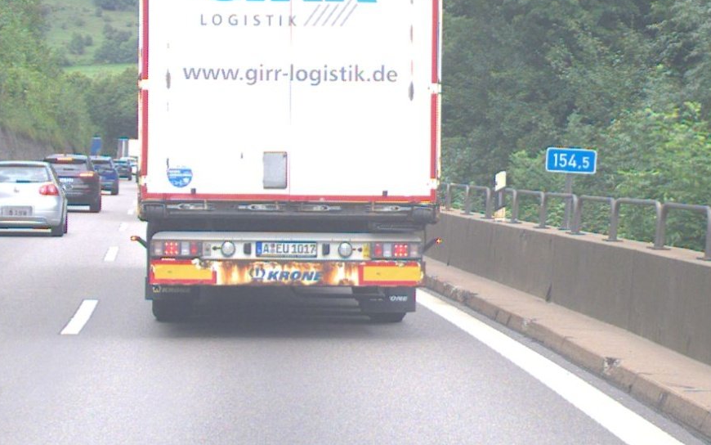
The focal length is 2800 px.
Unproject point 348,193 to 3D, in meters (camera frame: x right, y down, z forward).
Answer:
(-0.05, -0.24, 23.02)

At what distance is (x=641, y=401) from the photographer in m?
18.0

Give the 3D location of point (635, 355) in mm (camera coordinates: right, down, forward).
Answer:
(2013, 950, 20150)

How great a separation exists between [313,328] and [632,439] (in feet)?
31.0

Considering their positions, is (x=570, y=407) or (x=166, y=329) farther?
(x=166, y=329)

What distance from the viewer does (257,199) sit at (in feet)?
75.0

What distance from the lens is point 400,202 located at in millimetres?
22853

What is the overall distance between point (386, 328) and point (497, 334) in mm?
1126

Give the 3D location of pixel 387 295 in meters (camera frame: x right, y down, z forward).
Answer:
(0.29, 0.64, 24.72)

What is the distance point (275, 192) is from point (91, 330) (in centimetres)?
252

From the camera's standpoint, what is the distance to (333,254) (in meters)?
23.2

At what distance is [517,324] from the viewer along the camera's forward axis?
84.5 ft

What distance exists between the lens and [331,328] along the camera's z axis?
2496cm

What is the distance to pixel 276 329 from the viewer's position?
24.9m

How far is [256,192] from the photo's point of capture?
75.2 ft

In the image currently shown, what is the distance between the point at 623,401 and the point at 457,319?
8.59 m

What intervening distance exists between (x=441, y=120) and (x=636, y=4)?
167 feet

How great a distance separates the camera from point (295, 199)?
75.0 ft

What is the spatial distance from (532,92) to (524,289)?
4501cm
